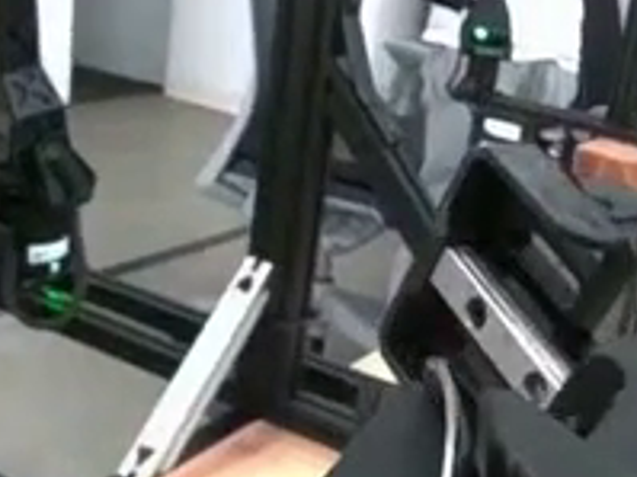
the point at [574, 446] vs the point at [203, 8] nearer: The point at [574, 446]
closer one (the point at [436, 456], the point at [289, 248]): The point at [436, 456]
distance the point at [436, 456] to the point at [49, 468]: 2123 mm
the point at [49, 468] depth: 2091 mm
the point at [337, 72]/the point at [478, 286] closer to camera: The point at [478, 286]
